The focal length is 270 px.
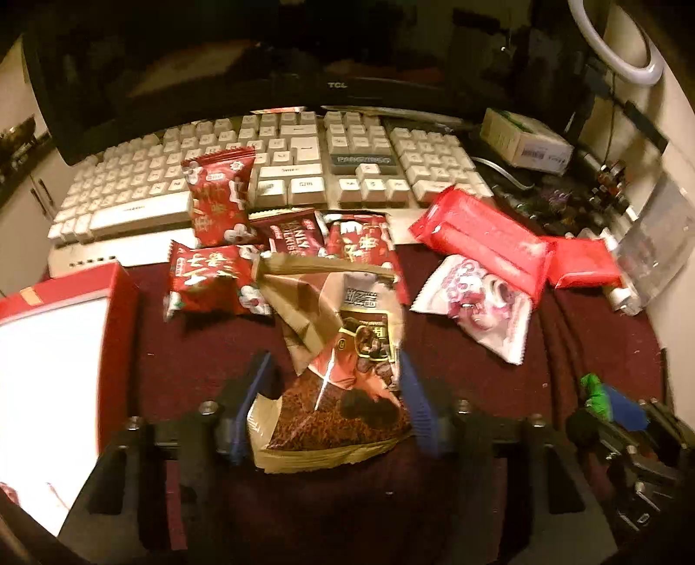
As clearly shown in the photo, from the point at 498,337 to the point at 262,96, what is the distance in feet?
0.933

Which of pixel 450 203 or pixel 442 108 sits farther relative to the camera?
pixel 442 108

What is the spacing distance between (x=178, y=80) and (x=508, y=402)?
0.369m

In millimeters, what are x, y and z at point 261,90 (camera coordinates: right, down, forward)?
(-73, -193, 208)

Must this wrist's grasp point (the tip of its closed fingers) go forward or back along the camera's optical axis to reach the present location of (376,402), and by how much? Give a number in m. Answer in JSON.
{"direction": "back", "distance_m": 0.035}

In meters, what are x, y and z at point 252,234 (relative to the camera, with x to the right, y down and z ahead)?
(-0.052, -0.033, 0.162)

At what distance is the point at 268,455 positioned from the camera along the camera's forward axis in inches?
3.02

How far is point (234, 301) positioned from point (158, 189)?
12.7cm

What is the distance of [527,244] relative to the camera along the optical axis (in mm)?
156

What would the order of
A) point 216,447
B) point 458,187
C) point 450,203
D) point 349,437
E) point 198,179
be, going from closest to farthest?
point 216,447, point 349,437, point 198,179, point 450,203, point 458,187

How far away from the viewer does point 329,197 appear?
0.194 meters

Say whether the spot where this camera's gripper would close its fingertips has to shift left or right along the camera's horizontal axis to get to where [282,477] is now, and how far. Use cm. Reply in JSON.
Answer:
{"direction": "left", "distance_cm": 2.3}

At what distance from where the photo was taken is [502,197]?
0.227 m

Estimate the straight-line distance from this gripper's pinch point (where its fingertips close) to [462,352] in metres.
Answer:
0.072

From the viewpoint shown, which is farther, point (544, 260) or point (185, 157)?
point (185, 157)

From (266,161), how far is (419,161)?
12.5 cm

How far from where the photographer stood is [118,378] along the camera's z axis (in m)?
0.099

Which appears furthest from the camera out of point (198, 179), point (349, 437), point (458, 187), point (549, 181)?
point (549, 181)

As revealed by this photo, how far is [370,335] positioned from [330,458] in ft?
0.171

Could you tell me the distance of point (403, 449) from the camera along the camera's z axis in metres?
0.105

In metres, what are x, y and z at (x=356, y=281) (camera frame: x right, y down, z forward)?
(0.009, -0.002, 0.116)

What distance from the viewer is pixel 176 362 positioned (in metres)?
0.123

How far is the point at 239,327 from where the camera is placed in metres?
0.139

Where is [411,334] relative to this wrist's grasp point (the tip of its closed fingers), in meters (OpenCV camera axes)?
(0.042, -0.008, 0.011)

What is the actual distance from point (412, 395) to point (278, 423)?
49 mm

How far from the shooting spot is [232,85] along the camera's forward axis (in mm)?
195

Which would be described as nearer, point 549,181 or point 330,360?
point 330,360
